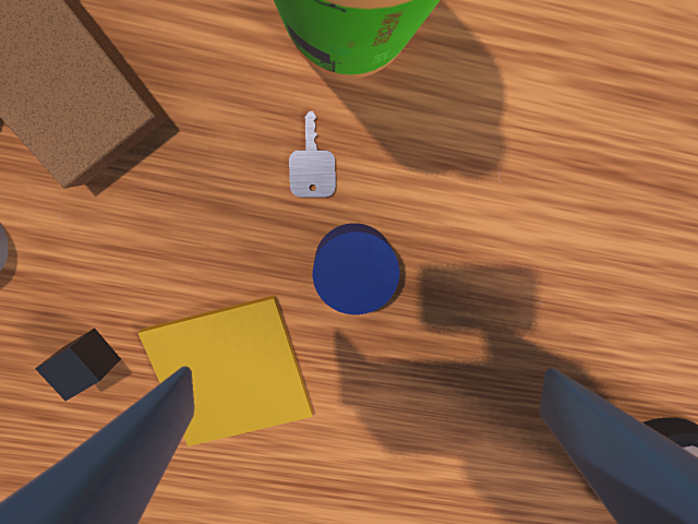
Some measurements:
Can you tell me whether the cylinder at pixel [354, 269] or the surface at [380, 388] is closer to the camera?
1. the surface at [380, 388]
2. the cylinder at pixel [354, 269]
2.
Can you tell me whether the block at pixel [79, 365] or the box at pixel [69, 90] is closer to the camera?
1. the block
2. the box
2.
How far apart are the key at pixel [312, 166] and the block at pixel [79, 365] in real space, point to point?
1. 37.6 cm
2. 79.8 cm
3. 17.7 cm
3.
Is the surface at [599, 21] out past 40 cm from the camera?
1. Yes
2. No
2.
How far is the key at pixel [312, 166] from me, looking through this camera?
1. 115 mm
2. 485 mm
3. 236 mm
3.
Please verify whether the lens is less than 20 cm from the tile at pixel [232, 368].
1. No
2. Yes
1.
